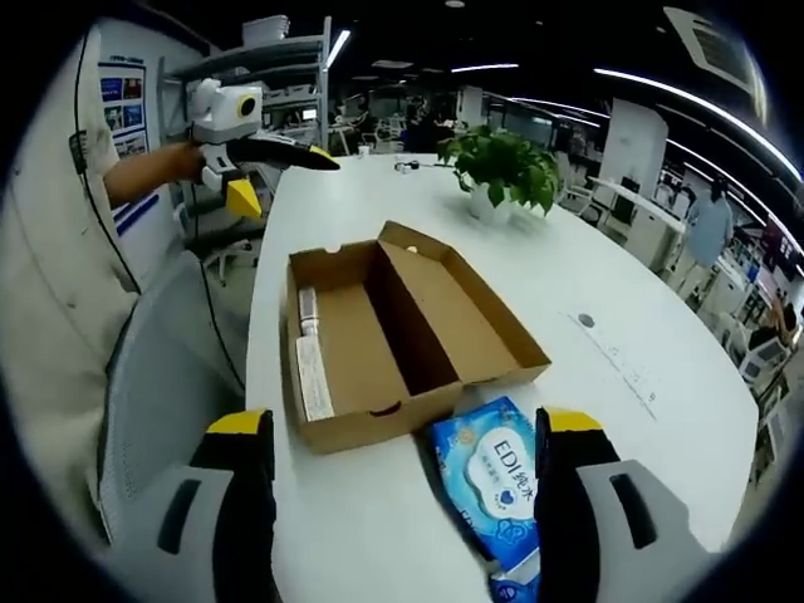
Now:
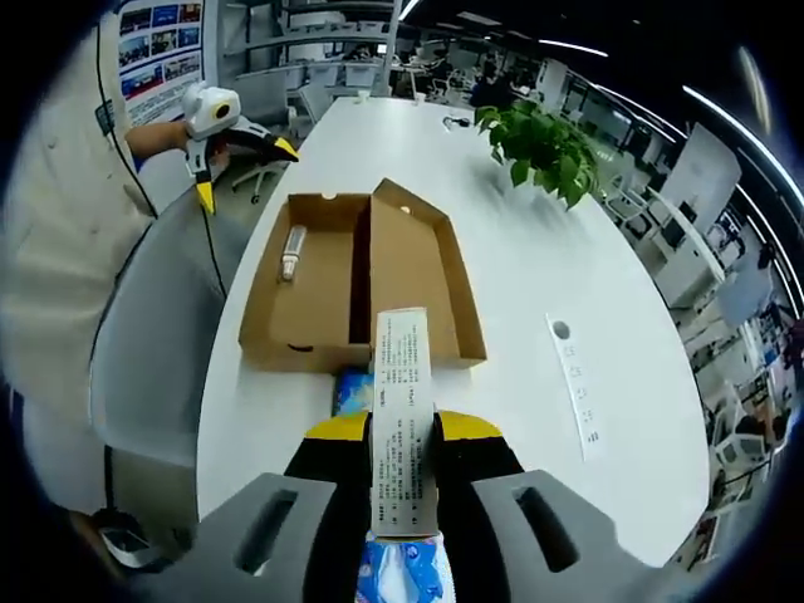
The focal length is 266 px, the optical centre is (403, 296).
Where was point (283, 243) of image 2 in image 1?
[297, 308]
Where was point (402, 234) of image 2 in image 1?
[422, 272]
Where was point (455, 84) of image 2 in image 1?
[382, 135]
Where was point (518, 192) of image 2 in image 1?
[496, 213]
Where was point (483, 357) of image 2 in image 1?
[547, 361]
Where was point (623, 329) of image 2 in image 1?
[629, 301]
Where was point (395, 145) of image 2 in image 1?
[362, 197]
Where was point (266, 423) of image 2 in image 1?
[354, 513]
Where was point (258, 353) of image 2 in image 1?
[326, 434]
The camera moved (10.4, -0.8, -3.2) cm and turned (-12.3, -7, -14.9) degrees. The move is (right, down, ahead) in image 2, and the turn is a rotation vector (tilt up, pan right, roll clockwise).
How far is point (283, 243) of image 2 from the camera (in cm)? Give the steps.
Match in image 1: (297, 308)
Lens distortion: too large to triangulate
Depth ≈ 41.1 cm
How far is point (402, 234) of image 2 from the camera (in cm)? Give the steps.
Match in image 1: (422, 272)
Lens distortion: small
Without the rotation = (422, 272) rotated by (12.3, 7, 14.9) degrees = (470, 223)
Shift in x = 470 - 402 = 68 px
Pixels from centre = 470 - 403 = 67 px
Depth = (focal length × move right - pixels from centre × move ahead) / shift = (266 × 10.4 - 67 × (-3.2)) / 68 = (2766.4 - (-214.4)) / 68 = 2980.8 / 68 = 43.8 cm
